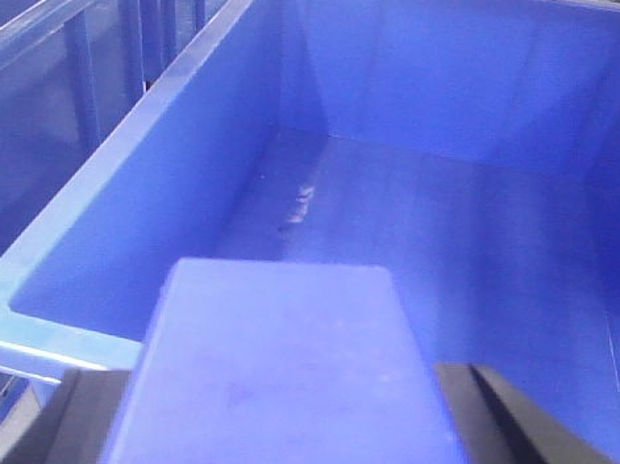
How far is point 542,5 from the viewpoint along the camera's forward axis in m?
0.551

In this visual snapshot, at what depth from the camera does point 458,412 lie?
0.102 m

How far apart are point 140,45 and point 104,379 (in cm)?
54.1

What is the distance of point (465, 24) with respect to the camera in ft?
1.874

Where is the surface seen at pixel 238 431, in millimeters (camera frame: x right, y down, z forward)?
(-8, 24, 77)

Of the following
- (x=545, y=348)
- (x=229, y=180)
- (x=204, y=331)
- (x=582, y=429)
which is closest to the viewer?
(x=204, y=331)

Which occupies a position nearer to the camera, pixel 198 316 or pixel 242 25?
pixel 198 316

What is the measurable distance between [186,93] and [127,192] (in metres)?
0.089

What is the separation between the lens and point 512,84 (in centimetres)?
59.3

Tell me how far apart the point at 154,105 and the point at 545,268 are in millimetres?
338

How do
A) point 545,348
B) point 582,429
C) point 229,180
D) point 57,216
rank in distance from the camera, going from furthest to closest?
point 229,180 > point 545,348 > point 582,429 > point 57,216

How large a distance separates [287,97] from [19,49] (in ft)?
0.900

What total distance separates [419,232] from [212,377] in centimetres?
48.0

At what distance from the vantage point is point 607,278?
517 millimetres

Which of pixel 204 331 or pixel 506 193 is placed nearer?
pixel 204 331

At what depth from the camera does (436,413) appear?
3.22 inches

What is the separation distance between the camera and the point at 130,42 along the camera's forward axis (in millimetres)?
585

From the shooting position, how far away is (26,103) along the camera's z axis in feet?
1.461

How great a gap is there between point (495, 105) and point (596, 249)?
6.12 inches

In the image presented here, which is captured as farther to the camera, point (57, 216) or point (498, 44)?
point (498, 44)

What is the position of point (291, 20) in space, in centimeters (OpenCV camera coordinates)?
(-1.7, -19.2, 59.2)

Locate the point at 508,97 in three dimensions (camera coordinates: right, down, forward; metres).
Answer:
(0.179, -0.121, 0.600)

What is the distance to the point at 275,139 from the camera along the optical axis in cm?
64.3
